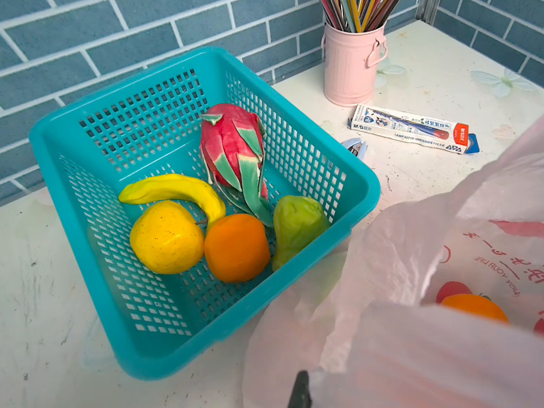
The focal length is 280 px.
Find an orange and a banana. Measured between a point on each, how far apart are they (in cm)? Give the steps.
Orange: at (236, 242), depth ≈ 30.1 cm
Banana: at (165, 187), depth ≈ 36.9 cm
Offset in the image plane ≈ 13.0 cm
Depth offset = 36.9 - 30.1 = 6.8 cm
Distance = sqrt(offset in the image plane^2 + depth offset^2) = sqrt(13.0^2 + 6.8^2) = 14.7 cm
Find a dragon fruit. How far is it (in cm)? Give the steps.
Location: (230, 144)
Edges: (207, 169), (262, 163)
Span in the image = sqrt((262 - 207)^2 + (169 - 163)^2) = 55 px
Physical span ≈ 7.2 cm
Distance from the camera = focal length * physical span / span in the image = 280 * 7.2 / 55 = 36.7 cm
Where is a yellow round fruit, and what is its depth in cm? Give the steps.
Location: (167, 238)
Edges: (146, 210), (187, 269)
Span in the image = sqrt((187 - 146)^2 + (269 - 210)^2) = 72 px
Physical span ≈ 7.4 cm
Distance from the camera = focal length * physical span / span in the image = 280 * 7.4 / 72 = 28.8 cm
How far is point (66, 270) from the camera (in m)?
0.356
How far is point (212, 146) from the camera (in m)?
0.343
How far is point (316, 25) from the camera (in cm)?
54.8
